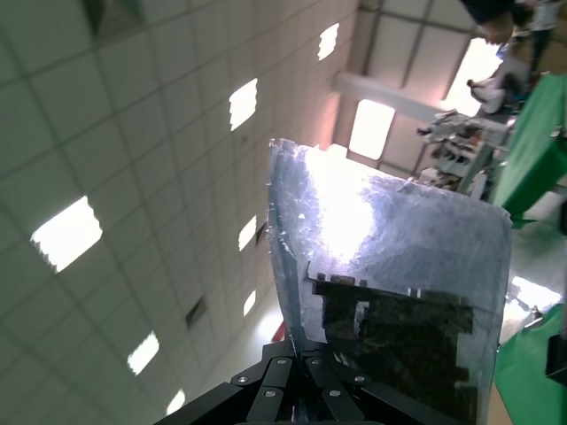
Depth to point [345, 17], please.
693 cm
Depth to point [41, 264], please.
309 cm
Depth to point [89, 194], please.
326 cm
